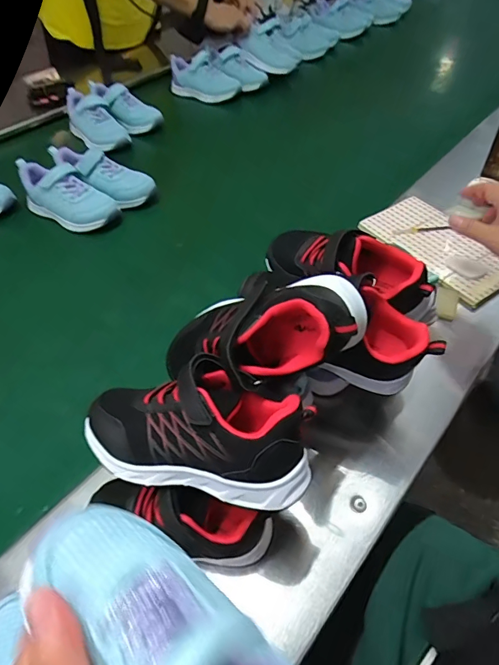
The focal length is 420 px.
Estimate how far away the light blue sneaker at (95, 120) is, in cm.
89.0
